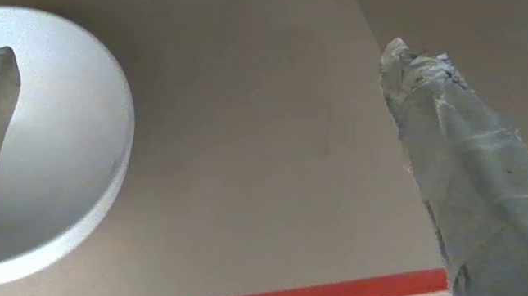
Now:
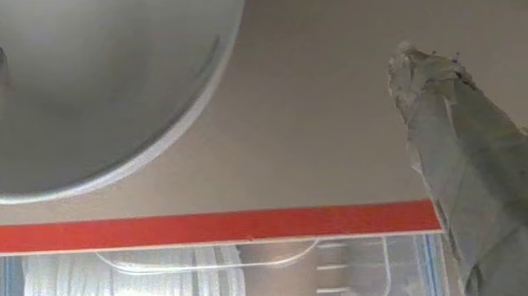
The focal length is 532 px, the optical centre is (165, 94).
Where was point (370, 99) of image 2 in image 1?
[232, 217]
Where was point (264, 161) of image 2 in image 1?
[156, 268]
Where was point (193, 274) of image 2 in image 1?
out of view
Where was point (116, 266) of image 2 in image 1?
out of view
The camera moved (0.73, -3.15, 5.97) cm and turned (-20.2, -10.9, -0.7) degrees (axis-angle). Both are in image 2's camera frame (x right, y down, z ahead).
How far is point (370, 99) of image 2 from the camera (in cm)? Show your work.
Match in image 1: (232, 217)
Lens distortion: small
Corrected for the turn = (232, 217) rotated by (20.2, 10.9, 0.7) degrees = (337, 29)
Disparity in y = 29 - 99 = -70 px
Pixels from centre = 29 - 94 = -65 px
Depth = (focal length × move down - pixels from centre × move ahead) / disparity = (532 × (-3.15) - (-65) × 5.97) / (-70) = (-1675.8 - (-388.05)) / (-70) = -1287.75 / (-70) = 18.4 cm
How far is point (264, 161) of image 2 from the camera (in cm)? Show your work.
Match in image 1: (156, 268)
Lens distortion: small
Corrected for the turn = (156, 268) rotated by (20.2, 10.9, 0.7) degrees = (256, 76)
Disparity in y = 76 - 161 = -85 px
Pixels from centre = 76 - 94 = -18 px
Depth = (focal length × move down - pixels from centre × move ahead) / disparity = (532 × (-3.15) - (-18) × 5.97) / (-85) = (-1675.8 - (-107.46)) / (-85) = -1568.34 / (-85) = 18.5 cm
